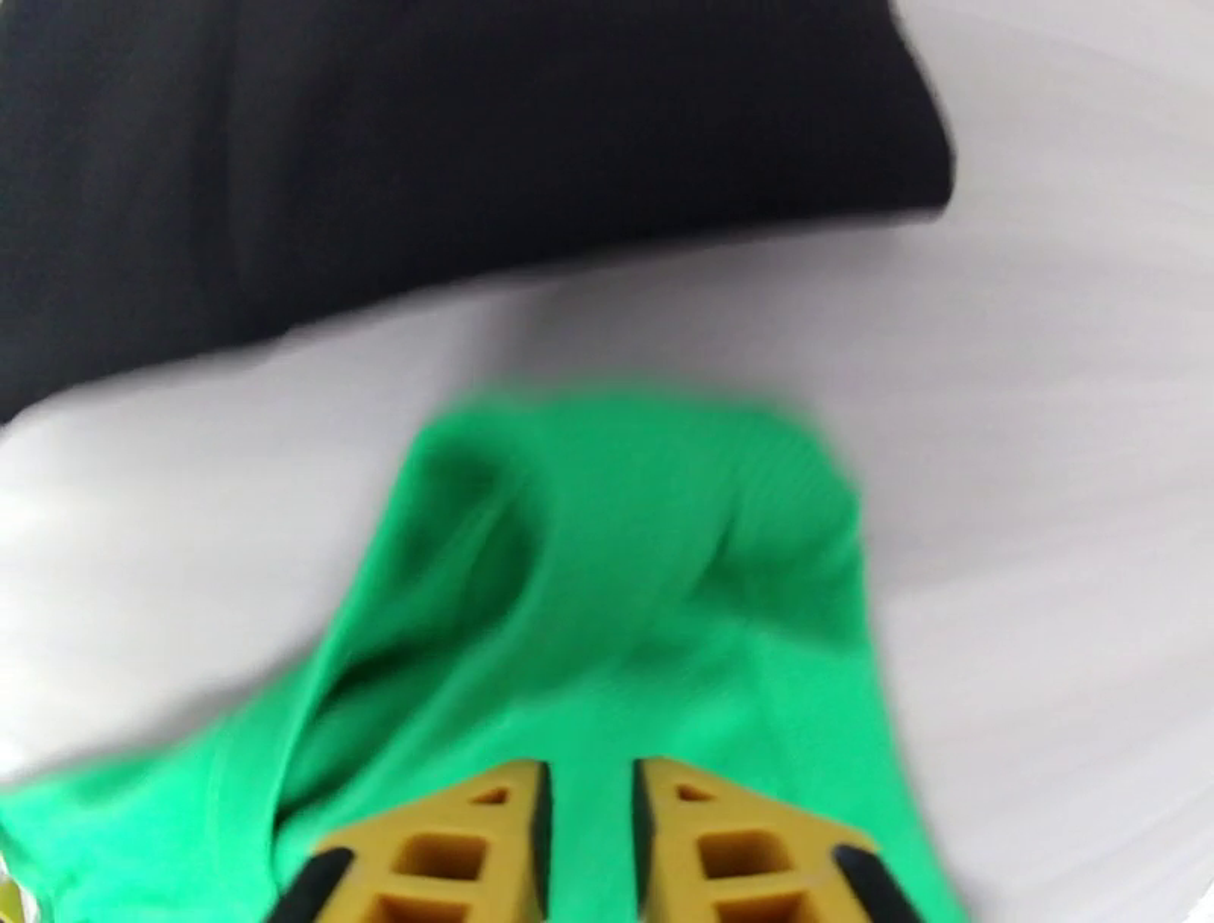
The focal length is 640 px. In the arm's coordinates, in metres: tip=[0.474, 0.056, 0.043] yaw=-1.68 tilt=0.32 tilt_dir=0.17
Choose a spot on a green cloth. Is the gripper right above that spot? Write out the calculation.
Green cloth: pixel (604, 579)
Spot straight below the gripper: (624, 705)
Gap right in the picture ≈ -0.004 m
Gap up in the picture ≈ 0.027 m
Picture right, in the arm's axes = (cos(yaw), sin(yaw)) = (cos(-1.68), sin(-1.68)) = (-0.109, -0.994)
Picture up, in the arm's axes = (-sin(yaw), cos(yaw)) = (0.994, -0.109)
Move = gap right * picture right + gap up * picture up = -0.004 * (-0.109, -0.994) + 0.027 * (0.994, -0.109) = (0.027, 0.001) m
New position = tip + move = (0.474, 0.056) + (0.027, 0.001) = (0.501, 0.057) m
Distance to move = sqrt(0.027^2 + 0.001^2) = 0.027 m
Lined up (within 0.02 m)? 0.027 >= 0.02, so no
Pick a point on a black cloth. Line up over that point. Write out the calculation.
Black cloth: pixel (229, 170)
Spot straight below the gripper: (624, 705)
Gap right in the picture ≈ -0.058 m
Gap up in the picture ≈ 0.096 m
Picture right, in the arm's axes = (cos(yaw), sin(yaw)) = (cos(-1.68), sin(-1.68)) = (-0.109, -0.994)
Picture up, in the arm's axes = (-sin(yaw), cos(yaw)) = (0.994, -0.109)
Move = gap right * picture right + gap up * picture up = -0.058 * (-0.109, -0.994) + 0.096 * (0.994, -0.109) = (0.102, 0.047) m
New position = tip + move = (0.474, 0.056) + (0.102, 0.047) = (0.576, 0.103) m
Distance to move = sqrt(0.102^2 + 0.047^2) = 0.112 m
Lined up before the move (within 0.02 m)? 0.112 >= 0.02, so no
